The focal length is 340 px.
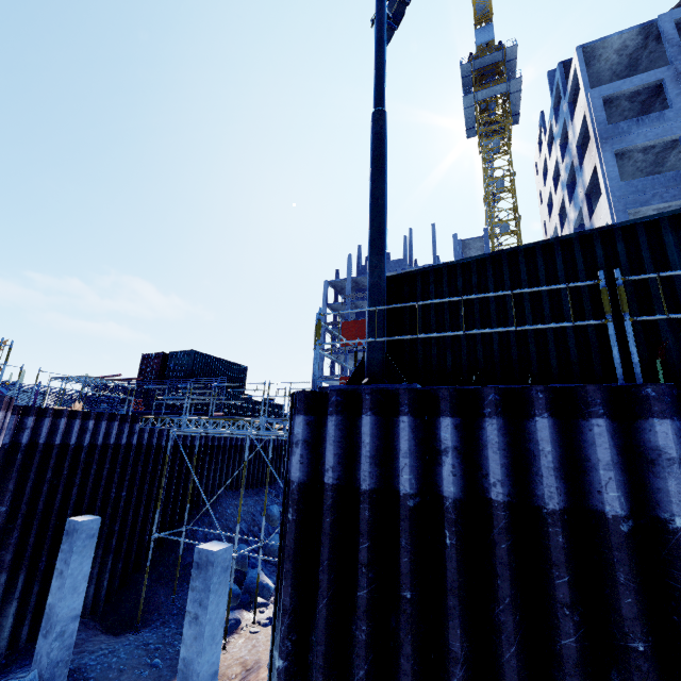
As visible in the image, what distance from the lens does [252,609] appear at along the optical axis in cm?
1326

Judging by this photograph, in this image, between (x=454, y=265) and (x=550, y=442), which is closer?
(x=550, y=442)

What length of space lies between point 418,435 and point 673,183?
2304cm

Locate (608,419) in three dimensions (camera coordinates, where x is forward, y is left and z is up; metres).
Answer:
(3.46, -2.72, -0.81)

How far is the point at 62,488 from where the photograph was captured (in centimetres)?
1246

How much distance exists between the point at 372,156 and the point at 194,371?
22.3 metres

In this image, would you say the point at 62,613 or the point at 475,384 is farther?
the point at 62,613

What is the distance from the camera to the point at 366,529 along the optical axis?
4.07 metres

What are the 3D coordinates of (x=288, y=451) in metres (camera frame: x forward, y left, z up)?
(4.93, 0.75, -1.61)

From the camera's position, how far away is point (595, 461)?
3.40 meters

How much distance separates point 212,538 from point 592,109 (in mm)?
32303

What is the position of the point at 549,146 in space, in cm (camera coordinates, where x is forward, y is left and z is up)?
(3288, -2019, 1875)

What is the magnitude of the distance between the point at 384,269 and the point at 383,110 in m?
3.55

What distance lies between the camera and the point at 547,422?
363 centimetres

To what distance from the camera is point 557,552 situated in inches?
130

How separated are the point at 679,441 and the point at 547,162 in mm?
39407

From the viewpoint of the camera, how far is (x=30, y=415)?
11.8 metres

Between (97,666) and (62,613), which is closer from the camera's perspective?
(62,613)

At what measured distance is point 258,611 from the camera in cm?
1301

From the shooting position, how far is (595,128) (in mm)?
20188

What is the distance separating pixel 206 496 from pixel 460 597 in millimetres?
18230

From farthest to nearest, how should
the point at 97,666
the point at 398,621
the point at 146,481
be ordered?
the point at 146,481 → the point at 97,666 → the point at 398,621

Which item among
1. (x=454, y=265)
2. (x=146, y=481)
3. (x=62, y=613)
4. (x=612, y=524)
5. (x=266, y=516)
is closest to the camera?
(x=612, y=524)
